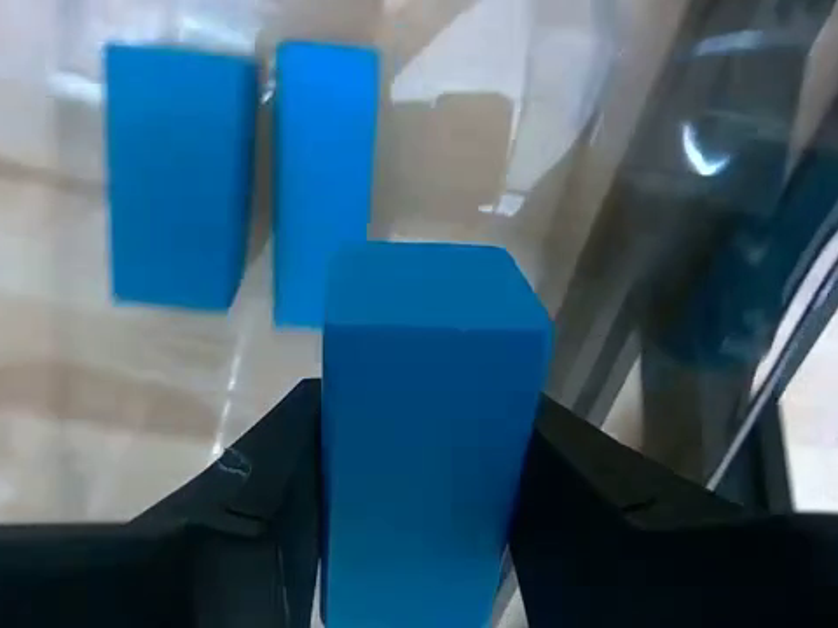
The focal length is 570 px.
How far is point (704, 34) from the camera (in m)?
0.15
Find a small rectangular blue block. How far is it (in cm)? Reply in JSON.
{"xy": [182, 93], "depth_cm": 13.1}
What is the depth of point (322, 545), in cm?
8.9
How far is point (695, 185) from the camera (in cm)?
16.7
